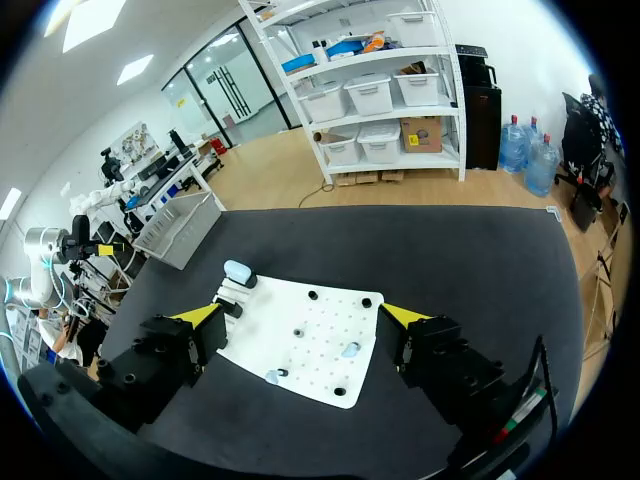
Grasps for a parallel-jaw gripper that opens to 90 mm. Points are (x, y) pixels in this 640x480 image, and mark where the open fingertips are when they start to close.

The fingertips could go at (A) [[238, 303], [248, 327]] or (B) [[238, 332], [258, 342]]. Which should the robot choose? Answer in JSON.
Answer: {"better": "A", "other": "misses"}

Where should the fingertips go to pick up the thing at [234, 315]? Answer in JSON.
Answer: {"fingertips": [[230, 318], [253, 315]]}

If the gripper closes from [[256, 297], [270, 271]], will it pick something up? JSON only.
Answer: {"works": false, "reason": "misses"}

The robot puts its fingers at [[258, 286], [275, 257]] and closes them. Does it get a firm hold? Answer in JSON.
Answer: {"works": false, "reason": "slips"}

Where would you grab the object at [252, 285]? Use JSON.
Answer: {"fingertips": [[237, 289], [250, 266]]}

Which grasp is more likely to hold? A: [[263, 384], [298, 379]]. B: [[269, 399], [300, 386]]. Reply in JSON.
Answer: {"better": "A", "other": "slips"}

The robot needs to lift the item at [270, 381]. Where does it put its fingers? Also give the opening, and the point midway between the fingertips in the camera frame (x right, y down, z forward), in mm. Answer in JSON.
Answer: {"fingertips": [[271, 363], [289, 394]], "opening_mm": 52, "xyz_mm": [-35, 186, 223]}

